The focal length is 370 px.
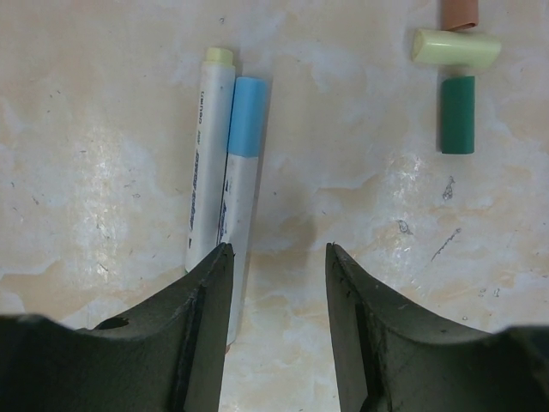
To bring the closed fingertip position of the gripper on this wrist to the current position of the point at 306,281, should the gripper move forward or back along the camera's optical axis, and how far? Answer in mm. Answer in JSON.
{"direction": "forward", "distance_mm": 22}

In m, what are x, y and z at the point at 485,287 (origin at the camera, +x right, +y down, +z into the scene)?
(0.099, 0.038, 0.173)

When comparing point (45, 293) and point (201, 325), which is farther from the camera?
point (45, 293)

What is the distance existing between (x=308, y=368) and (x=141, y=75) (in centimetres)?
15.4

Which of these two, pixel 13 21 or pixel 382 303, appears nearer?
pixel 382 303

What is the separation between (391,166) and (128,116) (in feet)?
0.371

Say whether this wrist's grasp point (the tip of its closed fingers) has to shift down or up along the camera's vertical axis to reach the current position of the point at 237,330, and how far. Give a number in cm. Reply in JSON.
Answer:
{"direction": "down", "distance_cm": 4.0}

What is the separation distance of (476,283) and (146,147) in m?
0.162

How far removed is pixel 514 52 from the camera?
0.149m

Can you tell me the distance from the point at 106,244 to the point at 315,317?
0.101 m

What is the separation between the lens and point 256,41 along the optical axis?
14.8cm

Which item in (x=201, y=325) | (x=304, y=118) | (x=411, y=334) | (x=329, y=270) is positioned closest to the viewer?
(x=411, y=334)

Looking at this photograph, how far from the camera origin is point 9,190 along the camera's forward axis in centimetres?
16.0

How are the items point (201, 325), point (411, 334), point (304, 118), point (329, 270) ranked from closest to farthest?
point (411, 334)
point (201, 325)
point (329, 270)
point (304, 118)

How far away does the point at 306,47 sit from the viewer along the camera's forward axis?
148mm

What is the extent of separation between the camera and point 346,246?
16.7cm

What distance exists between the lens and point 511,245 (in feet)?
0.551

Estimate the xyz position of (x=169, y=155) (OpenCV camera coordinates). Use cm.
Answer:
(-4.5, -2.1, 15.8)

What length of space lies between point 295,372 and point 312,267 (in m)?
0.056

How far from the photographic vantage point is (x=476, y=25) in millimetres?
139

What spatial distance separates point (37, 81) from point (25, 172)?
0.127ft

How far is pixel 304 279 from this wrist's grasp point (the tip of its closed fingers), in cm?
2.9

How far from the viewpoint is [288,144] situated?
157mm

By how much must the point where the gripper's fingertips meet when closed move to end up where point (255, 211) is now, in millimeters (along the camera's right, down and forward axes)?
(-10, -17, 15)

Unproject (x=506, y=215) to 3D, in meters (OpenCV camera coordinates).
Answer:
(0.104, 0.004, 0.165)

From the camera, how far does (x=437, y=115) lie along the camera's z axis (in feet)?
0.507
